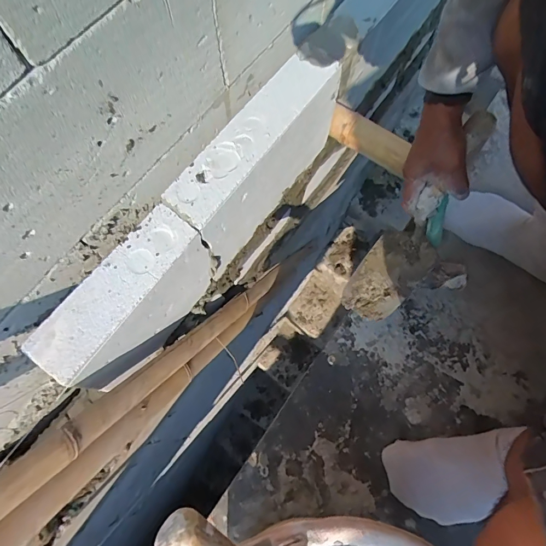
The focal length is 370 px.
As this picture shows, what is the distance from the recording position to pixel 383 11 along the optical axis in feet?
2.005

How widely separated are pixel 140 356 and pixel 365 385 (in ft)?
1.100

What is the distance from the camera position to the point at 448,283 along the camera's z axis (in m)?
0.524

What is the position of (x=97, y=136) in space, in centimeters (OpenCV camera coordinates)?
(-19.9, -15.4, 42.0)

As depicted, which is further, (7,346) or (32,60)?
(7,346)

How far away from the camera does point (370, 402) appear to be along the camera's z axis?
1.676ft

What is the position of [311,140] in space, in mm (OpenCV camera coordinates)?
(68, -239, 670)

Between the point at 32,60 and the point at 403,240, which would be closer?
the point at 32,60

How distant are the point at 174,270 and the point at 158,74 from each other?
0.238 meters

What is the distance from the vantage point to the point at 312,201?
2.924ft

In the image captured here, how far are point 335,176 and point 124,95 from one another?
0.618 meters

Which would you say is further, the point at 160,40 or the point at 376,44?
the point at 376,44

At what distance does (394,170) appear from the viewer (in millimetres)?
753

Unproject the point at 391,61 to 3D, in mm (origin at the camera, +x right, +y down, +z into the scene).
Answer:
(264, -471, 828)

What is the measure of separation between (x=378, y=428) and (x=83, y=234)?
473mm

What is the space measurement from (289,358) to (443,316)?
145.7 centimetres

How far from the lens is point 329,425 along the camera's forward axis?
50.1cm

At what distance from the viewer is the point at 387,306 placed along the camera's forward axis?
1.633ft

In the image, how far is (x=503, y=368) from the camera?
1.724 feet

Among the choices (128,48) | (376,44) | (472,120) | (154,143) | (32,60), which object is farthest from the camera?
(376,44)

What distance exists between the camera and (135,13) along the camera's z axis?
0.373m

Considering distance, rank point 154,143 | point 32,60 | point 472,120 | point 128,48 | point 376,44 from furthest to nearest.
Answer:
point 376,44, point 154,143, point 472,120, point 128,48, point 32,60

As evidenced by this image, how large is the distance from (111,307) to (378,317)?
0.341 m
